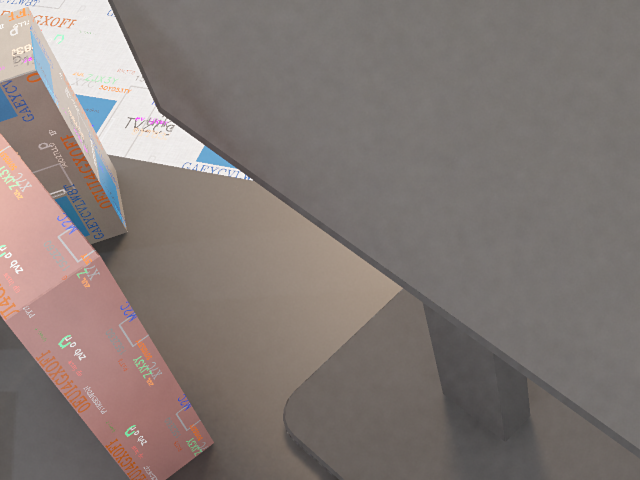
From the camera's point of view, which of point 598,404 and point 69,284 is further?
point 69,284

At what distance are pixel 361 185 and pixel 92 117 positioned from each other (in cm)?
163.6

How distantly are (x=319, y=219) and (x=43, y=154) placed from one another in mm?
261

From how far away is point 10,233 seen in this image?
0.604 meters

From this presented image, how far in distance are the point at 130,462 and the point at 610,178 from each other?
429 mm

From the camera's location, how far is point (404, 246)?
1.899ft

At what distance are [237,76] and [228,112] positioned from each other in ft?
0.174

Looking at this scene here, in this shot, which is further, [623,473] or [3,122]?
[3,122]

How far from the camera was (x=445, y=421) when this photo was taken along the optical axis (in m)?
0.720

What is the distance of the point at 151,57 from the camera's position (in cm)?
68.4

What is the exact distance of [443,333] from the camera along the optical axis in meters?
0.654

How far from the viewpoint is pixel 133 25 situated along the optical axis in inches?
26.33

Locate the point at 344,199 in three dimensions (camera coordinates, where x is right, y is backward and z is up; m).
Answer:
(0.014, -0.599, 0.022)

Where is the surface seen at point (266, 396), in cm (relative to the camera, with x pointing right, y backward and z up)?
(-3.8, -77.1, -11.2)

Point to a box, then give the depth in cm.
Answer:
[55, 130], 79.0 cm

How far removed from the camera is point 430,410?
2.387 feet

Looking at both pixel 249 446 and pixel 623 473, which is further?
pixel 249 446

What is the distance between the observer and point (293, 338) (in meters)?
0.796
